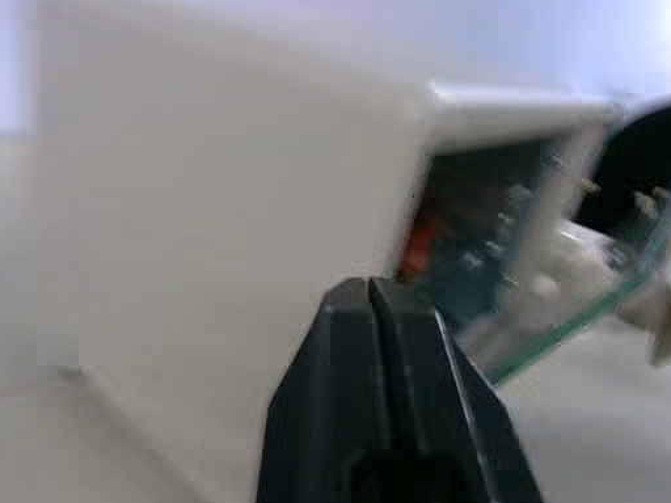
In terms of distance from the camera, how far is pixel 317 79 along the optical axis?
0.125 metres

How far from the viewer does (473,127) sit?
0.135 m

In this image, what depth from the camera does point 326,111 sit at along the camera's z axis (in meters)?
0.126

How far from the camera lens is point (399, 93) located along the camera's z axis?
0.118 metres

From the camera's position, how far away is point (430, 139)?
0.119m

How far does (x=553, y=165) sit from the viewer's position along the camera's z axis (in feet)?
1.004

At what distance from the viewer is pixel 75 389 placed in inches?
10.14

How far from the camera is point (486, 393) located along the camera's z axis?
0.066 meters

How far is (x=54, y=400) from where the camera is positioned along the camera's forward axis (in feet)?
0.822
